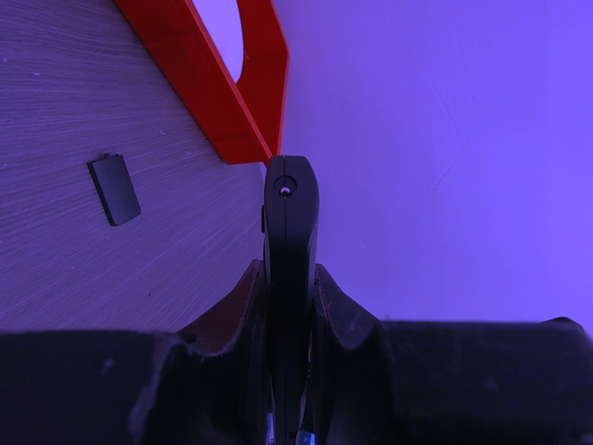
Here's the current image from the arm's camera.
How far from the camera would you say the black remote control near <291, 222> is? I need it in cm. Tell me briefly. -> Approximately 8.9 cm.
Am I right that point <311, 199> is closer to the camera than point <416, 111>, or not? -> yes
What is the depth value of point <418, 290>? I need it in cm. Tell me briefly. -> That's 75.8 cm.
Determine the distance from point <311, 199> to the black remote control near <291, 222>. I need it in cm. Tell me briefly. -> The distance is about 0.8 cm.
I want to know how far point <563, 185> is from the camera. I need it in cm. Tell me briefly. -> Its depth is about 62.7 cm.
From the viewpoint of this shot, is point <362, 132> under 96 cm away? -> yes
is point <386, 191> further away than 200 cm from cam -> no
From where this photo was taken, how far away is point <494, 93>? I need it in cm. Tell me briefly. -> Maybe 60.6 cm.
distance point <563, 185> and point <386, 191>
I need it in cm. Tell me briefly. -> ~30.2 cm
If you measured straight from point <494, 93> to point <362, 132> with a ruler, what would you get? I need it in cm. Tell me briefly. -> It comes to 22.7 cm.
